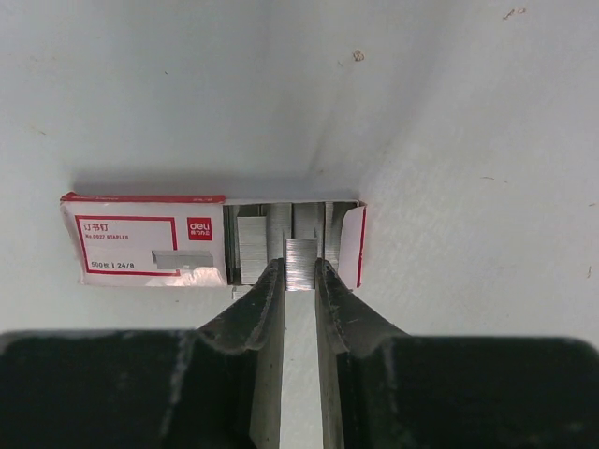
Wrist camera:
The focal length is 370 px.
- the spot at (198, 104) z distance from camera: 15cm.
- the spot at (482, 267) camera distance: 17cm.
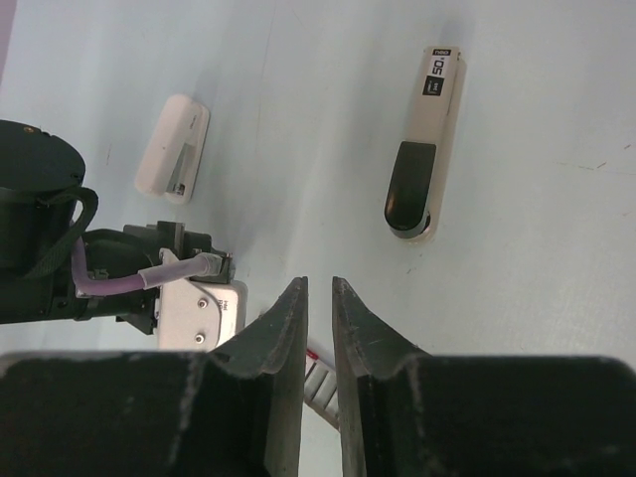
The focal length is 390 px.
- the spot at (437, 270) z distance from camera: 31cm.
- the spot at (593, 460) camera distance: 3cm.
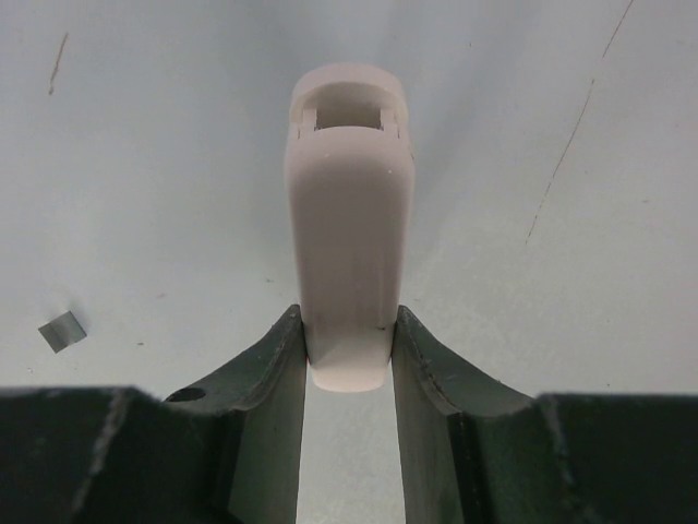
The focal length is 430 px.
- the spot at (636, 151) z distance from camera: 17cm.
- the spot at (553, 318) camera distance: 19cm.
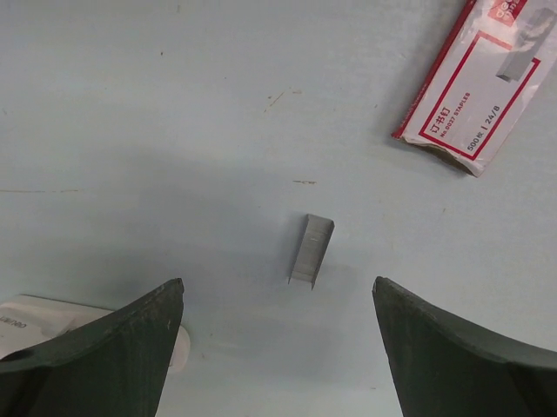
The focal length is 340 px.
- the spot at (78, 378) z distance from camera: 7cm.
- the spot at (39, 115) camera distance: 16cm.
